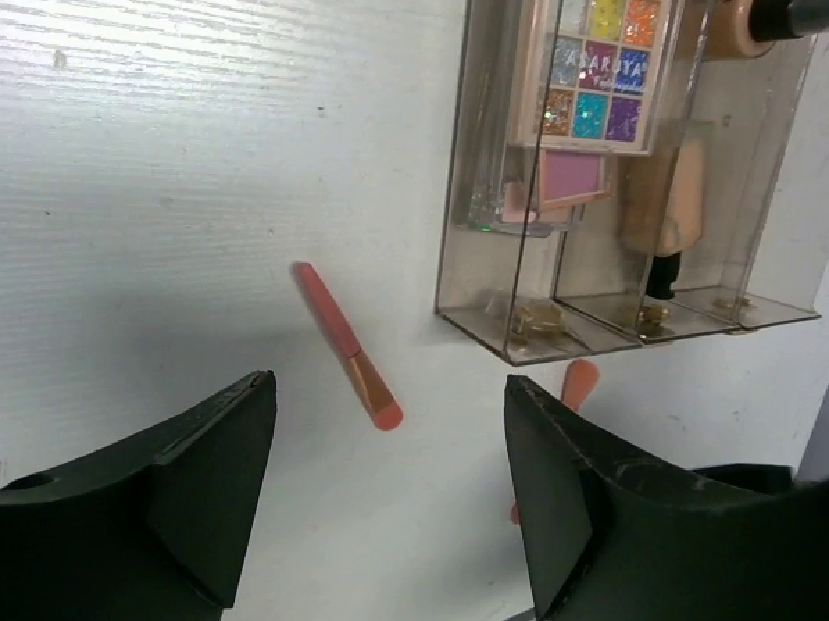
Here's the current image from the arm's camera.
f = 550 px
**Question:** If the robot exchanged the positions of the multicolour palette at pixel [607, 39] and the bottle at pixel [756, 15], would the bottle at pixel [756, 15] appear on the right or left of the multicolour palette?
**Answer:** Left

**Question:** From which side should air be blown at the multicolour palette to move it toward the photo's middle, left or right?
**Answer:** Right

